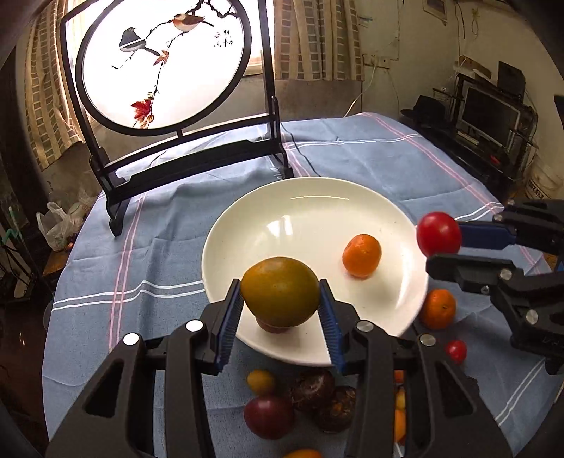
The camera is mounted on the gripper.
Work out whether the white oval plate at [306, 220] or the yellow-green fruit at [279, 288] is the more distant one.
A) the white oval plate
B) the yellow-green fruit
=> A)
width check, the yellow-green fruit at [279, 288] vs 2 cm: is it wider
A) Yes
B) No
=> A)
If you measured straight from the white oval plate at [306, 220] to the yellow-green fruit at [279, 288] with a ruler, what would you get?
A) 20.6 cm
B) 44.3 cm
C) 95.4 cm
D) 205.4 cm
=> A)
